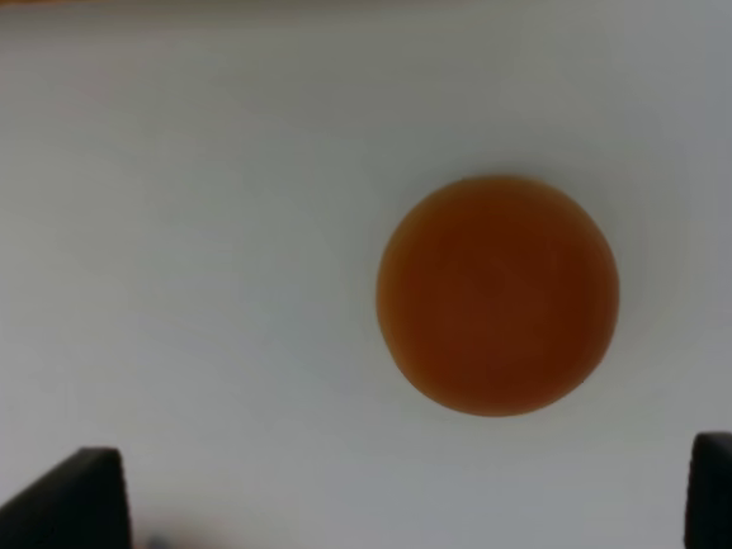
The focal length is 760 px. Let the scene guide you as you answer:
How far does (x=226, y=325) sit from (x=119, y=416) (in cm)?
4.7

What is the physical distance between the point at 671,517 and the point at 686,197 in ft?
0.335

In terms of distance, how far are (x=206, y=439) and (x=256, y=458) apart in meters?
0.018

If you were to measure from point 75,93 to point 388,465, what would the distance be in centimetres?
16.4

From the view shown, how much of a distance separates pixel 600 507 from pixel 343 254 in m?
0.116

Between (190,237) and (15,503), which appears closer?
(15,503)

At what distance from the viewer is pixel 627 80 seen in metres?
0.248

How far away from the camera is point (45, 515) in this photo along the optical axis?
0.096 metres

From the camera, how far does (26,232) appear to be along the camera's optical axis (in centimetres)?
26.3

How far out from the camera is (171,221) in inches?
10.20

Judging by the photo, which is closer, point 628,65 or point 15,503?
point 15,503

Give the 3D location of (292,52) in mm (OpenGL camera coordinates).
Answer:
(-24, 74, -258)

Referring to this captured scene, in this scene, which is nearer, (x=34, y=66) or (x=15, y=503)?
(x=15, y=503)

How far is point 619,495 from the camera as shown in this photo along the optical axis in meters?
0.243

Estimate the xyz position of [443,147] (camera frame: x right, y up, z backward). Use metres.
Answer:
(0.026, 0.042, -0.252)

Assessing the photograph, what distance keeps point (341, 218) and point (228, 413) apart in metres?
0.075

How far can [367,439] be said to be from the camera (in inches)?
9.88

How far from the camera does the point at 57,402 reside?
10.26 inches

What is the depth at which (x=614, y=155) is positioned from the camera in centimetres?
24.7

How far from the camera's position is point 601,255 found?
0.232 meters

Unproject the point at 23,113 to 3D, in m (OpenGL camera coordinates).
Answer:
(-0.116, 0.055, -0.265)
